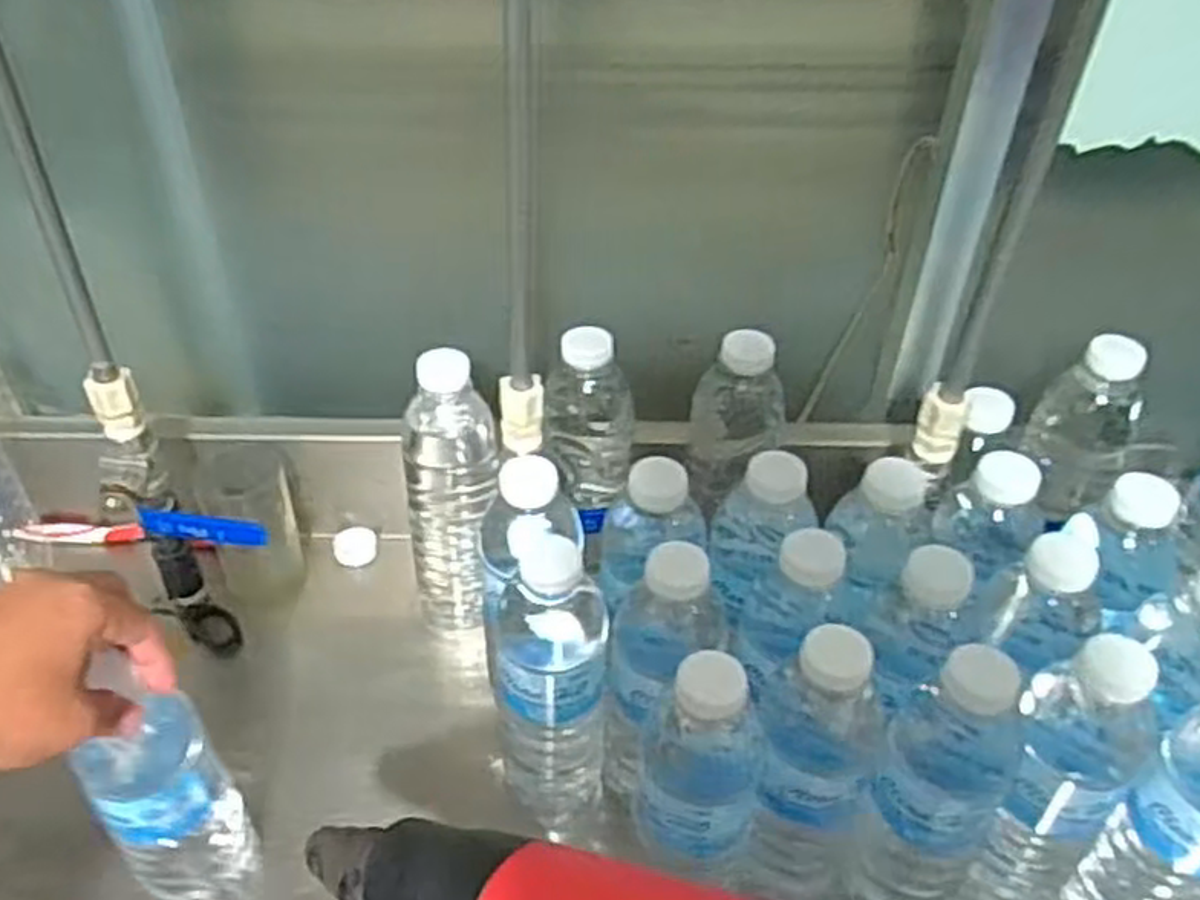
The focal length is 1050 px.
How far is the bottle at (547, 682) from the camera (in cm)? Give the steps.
Edges: (547, 532), (547, 832)
Real span ≈ 17.2 cm
Apparent span = 832 - 532 = 300 px
Distance = focal length · real span / apparent span = 1050 · 17.2 / 300 = 60.2 cm
